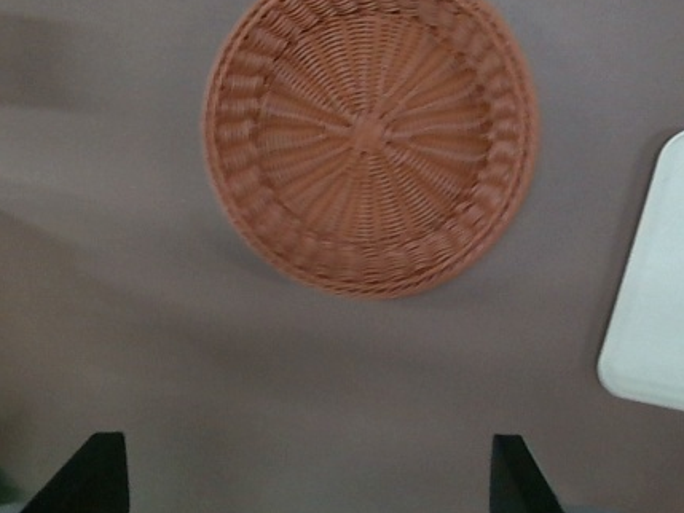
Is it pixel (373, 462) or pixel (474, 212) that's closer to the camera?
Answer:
Pixel (474, 212).
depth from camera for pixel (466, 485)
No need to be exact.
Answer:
650 mm.
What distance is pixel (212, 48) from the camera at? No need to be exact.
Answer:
588 mm.
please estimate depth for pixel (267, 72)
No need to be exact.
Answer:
573 mm.
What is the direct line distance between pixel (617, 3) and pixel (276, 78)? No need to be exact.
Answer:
313 mm.
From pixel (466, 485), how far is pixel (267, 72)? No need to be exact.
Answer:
464 mm.
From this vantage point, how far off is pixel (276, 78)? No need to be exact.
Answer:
577 mm.
